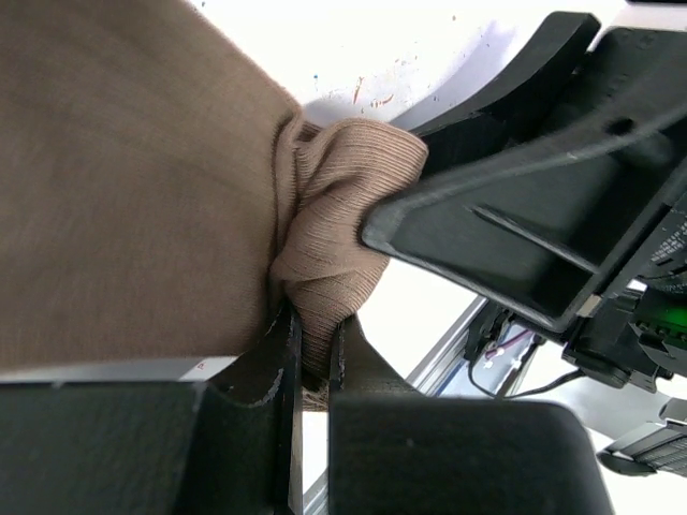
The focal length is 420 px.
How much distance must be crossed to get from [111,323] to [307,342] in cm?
5.1

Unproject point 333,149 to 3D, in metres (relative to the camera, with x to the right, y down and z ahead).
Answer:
(-0.003, -0.033, 0.123)

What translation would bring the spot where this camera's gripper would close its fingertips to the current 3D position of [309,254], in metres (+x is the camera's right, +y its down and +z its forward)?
(-0.004, -0.019, -0.022)

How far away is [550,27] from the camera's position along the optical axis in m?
0.162

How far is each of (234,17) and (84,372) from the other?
0.098 m

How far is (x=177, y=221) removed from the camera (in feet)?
0.363

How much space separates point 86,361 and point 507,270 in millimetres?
128

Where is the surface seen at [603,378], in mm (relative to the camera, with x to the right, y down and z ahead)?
(238, 107, 378)

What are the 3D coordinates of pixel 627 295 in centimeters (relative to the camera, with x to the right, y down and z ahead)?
(25.8, 3.2, 37.6)

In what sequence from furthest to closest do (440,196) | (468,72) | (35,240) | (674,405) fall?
(674,405) > (468,72) > (440,196) > (35,240)

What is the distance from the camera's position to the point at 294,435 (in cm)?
6.3

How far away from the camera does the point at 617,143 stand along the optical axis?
0.116 m

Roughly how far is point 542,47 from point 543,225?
0.244 ft

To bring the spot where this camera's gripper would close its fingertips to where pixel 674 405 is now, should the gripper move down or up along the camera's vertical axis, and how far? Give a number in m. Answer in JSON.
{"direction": "down", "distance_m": 0.190}

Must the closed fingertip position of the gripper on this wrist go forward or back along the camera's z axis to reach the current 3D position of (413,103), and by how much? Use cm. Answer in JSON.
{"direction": "forward", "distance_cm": 2.3}

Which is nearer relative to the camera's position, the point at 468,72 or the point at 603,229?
the point at 603,229

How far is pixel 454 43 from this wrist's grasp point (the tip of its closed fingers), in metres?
0.126

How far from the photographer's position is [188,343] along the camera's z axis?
13.0cm

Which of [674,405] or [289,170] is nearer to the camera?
[289,170]

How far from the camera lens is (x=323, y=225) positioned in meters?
0.124

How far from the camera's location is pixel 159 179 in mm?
102

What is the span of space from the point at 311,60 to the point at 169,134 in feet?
0.161

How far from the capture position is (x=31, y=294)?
89 millimetres

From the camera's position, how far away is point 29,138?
0.257ft

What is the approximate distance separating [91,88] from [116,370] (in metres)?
0.075

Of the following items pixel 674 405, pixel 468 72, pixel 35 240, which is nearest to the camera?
pixel 35 240
